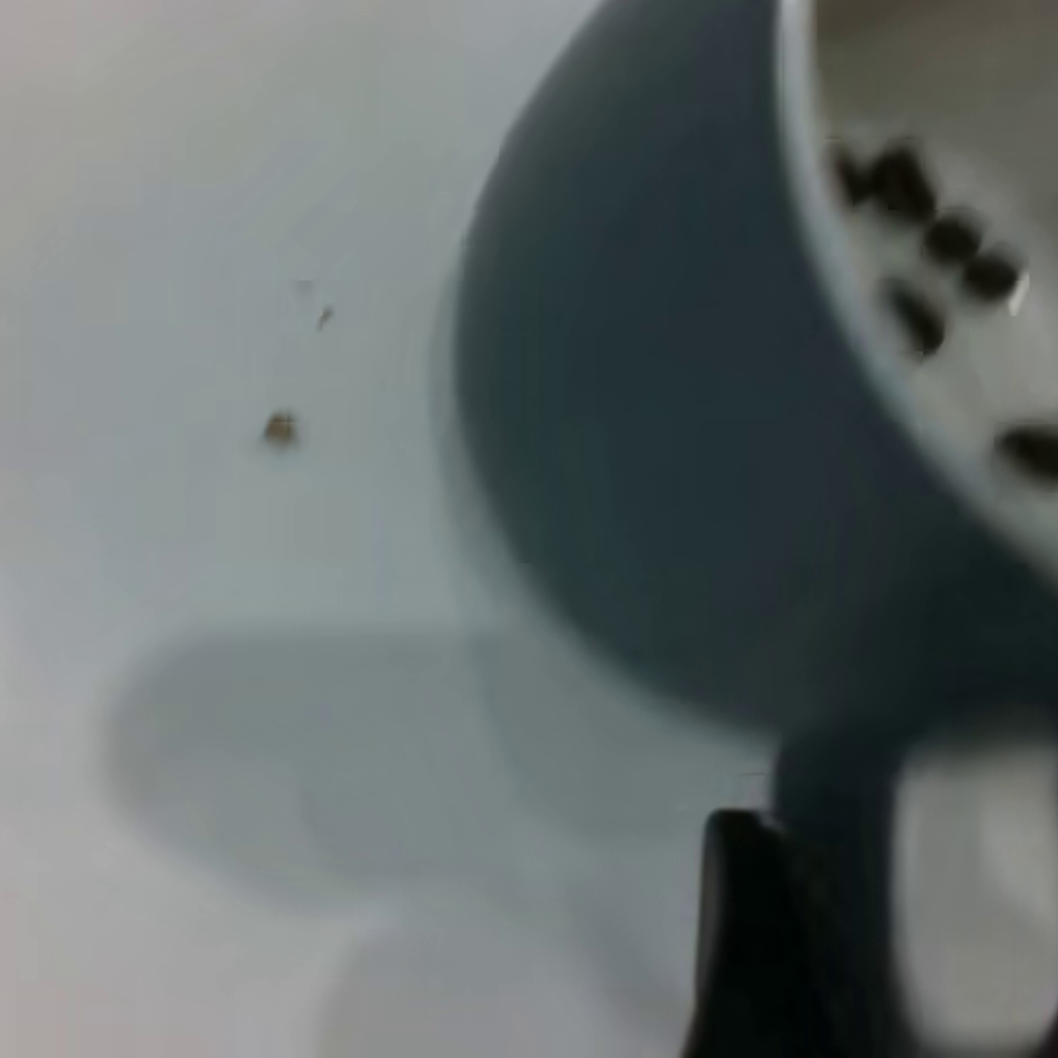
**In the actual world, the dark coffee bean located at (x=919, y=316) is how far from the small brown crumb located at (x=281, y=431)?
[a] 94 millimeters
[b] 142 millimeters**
a

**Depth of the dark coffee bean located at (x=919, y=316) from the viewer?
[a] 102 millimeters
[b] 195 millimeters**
b

